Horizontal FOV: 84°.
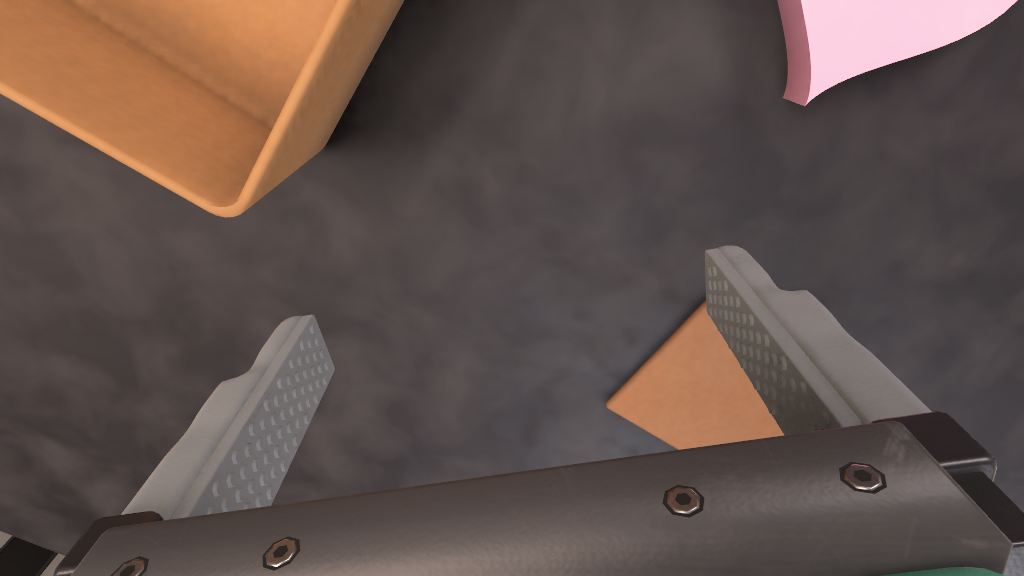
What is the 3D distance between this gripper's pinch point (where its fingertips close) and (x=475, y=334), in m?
0.150

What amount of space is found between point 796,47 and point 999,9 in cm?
7.2

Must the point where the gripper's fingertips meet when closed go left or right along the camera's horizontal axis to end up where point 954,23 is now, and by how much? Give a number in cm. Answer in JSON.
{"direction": "right", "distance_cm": 17.2}

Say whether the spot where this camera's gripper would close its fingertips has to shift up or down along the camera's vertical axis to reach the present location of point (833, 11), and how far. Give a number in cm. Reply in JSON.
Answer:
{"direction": "up", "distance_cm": 11.3}

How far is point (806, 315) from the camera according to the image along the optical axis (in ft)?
0.389

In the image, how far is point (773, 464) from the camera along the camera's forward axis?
0.071 m

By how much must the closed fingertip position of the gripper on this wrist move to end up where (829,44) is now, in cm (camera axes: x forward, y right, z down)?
(6.0, 12.5, -10.3)

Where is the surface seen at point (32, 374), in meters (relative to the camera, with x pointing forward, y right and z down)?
(0.326, -0.274, 0.049)

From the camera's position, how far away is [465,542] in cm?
6.8

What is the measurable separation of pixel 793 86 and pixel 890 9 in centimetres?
4.1

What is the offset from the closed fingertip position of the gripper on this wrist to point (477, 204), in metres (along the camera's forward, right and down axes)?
(0.114, -0.016, -0.048)

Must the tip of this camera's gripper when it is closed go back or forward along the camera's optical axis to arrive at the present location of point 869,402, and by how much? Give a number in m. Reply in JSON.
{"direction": "back", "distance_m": 0.071}

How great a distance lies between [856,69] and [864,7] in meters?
0.023

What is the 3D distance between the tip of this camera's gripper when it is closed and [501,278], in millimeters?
133

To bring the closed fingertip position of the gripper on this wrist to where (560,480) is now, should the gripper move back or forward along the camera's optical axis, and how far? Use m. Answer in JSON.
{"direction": "back", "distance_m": 0.090}

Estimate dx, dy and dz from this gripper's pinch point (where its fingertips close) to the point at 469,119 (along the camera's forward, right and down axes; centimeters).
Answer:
(9.5, -1.9, -8.4)

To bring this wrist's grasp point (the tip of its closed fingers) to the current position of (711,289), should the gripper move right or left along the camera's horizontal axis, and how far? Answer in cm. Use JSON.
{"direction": "right", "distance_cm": 5.5}

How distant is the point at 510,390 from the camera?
33.0cm

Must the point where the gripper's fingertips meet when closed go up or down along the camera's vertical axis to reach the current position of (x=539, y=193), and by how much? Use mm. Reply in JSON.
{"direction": "up", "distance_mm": 53}

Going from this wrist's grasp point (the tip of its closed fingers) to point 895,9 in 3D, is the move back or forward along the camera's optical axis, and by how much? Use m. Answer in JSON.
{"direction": "forward", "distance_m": 0.054}
